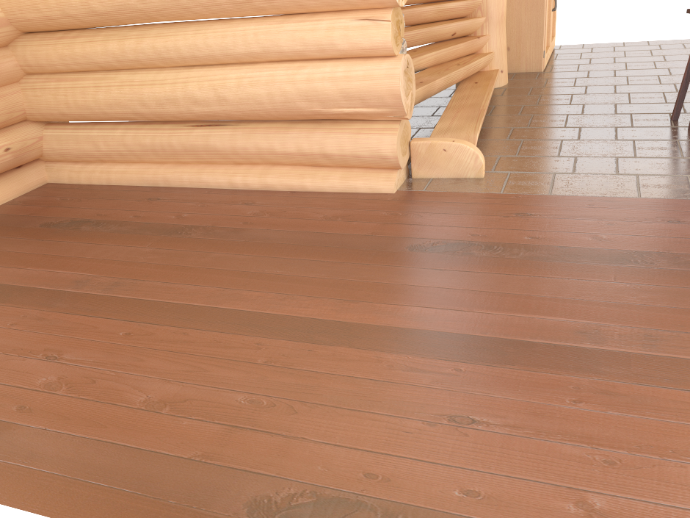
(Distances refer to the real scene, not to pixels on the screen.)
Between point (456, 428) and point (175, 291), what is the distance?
1.77 metres

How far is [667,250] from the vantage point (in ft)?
10.9

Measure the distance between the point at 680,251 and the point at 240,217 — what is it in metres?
2.59

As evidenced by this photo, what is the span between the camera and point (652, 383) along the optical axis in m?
2.38

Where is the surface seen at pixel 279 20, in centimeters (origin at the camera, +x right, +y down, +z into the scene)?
(-43, -157, 431)

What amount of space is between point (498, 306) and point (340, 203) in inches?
66.4

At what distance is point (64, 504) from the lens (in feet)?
6.85

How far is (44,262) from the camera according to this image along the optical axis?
3.92 m

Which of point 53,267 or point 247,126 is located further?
point 247,126

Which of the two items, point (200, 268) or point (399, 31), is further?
point (399, 31)

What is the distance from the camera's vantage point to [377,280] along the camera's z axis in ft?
10.9

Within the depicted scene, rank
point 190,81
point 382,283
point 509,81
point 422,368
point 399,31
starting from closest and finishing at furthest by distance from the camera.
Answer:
point 422,368, point 382,283, point 399,31, point 190,81, point 509,81

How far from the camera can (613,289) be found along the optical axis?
3.01 m

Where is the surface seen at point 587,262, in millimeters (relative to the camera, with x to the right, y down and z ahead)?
(1213, 19, 3276)

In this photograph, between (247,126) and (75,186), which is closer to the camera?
(247,126)

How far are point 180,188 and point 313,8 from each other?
5.60ft

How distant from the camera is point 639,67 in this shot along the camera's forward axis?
292 inches

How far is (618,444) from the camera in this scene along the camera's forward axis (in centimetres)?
212

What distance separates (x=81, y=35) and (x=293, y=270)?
2.79 m

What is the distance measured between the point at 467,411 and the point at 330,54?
2727mm

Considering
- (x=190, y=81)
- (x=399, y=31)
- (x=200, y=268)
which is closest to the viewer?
(x=200, y=268)

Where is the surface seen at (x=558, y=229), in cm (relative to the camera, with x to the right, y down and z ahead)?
(119, -16, 367)

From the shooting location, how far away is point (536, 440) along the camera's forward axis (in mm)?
2165
